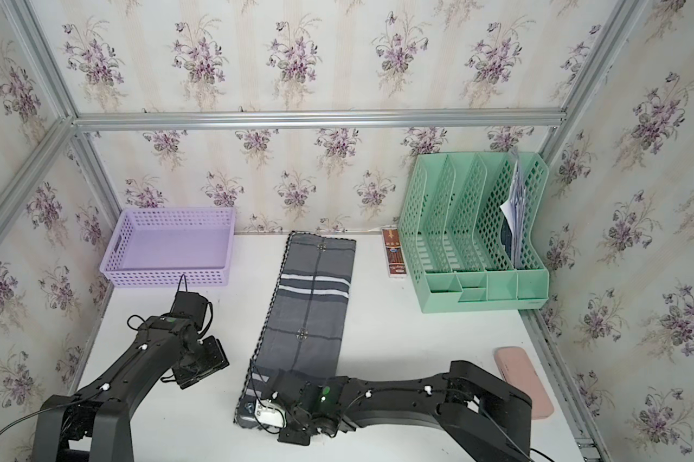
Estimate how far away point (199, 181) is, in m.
1.135
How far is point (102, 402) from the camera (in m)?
0.456
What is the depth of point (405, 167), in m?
1.110
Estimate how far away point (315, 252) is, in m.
1.183
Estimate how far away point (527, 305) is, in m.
1.055
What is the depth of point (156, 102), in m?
0.950
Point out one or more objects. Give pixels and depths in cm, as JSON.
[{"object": "green plastic file organizer", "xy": [474, 229], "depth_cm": 109.0}, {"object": "white papers in organizer", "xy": [513, 211], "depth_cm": 93.8}, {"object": "purple perforated plastic basket", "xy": [160, 242], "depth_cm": 123.5}, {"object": "small brown box", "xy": [397, 265], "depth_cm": 114.4}]
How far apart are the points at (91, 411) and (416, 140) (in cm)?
95.7
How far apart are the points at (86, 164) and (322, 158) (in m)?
0.622
